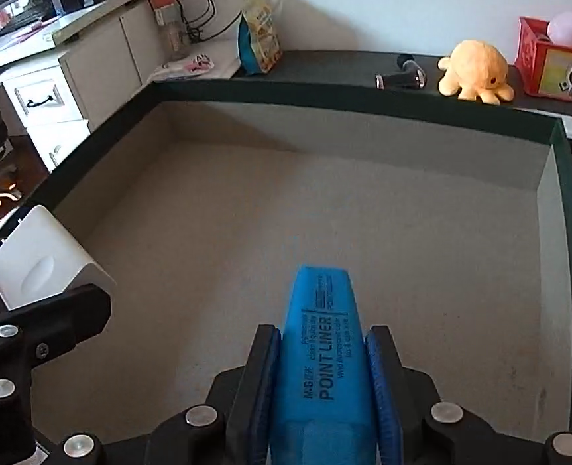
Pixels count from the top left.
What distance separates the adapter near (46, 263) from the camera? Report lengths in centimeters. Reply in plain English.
The depth is 13 centimeters.

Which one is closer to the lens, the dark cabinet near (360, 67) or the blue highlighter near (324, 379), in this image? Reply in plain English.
It's the blue highlighter.

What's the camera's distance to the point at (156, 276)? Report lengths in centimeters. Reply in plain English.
That's 22 centimeters.

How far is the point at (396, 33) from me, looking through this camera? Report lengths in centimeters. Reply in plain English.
It's 110 centimeters away.

